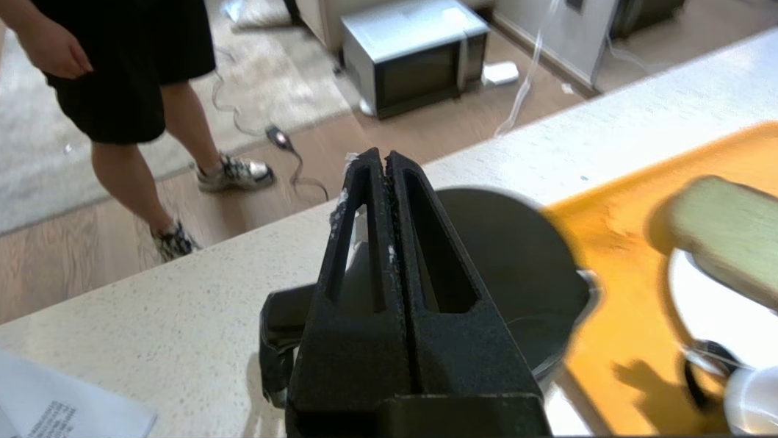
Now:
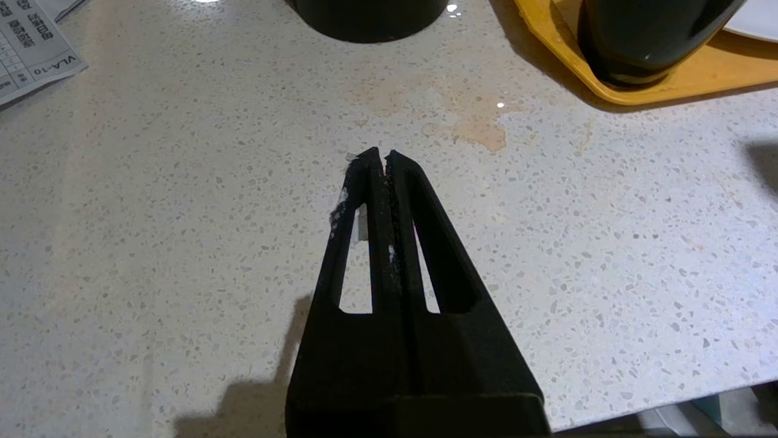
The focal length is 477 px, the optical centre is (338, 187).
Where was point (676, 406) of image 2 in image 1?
out of view
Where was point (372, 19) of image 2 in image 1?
out of view
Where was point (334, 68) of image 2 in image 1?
out of view
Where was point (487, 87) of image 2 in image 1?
out of view
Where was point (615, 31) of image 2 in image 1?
out of view
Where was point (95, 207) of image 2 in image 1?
out of view
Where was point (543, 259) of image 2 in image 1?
out of view
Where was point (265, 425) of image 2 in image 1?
out of view
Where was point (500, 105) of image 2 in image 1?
out of view
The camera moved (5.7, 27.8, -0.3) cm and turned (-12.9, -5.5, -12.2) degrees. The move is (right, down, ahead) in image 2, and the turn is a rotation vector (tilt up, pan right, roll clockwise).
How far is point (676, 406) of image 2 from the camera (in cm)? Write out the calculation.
Same point in image 1: out of view, so can't triangulate
Estimated depth ≈ 24.0 cm
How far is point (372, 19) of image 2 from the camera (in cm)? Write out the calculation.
Same point in image 1: out of view, so can't triangulate
Estimated depth ≈ 36.4 cm
